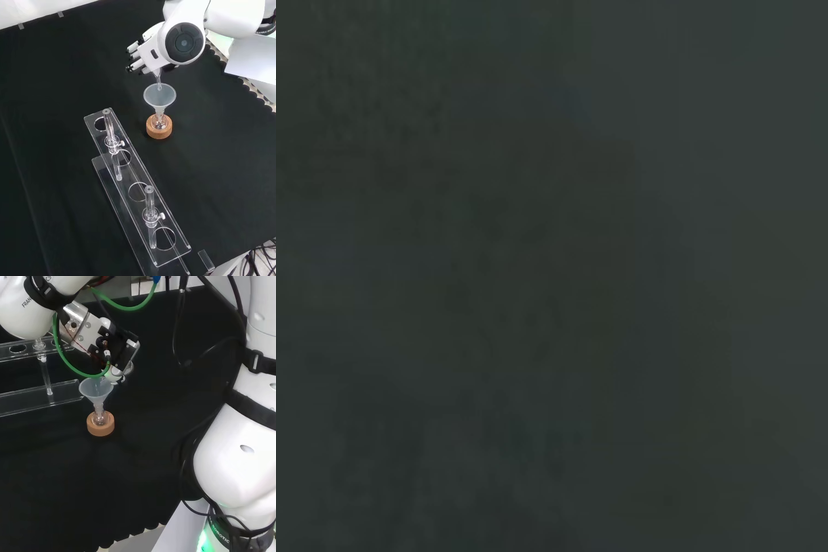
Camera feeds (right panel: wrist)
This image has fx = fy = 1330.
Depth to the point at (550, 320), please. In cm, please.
45.1 cm
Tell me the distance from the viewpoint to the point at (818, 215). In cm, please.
60.2 cm
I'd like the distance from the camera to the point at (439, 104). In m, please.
0.422 m
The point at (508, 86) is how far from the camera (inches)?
17.7 in
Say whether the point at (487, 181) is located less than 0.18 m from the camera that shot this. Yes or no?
no
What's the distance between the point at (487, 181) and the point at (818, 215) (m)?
0.216 m
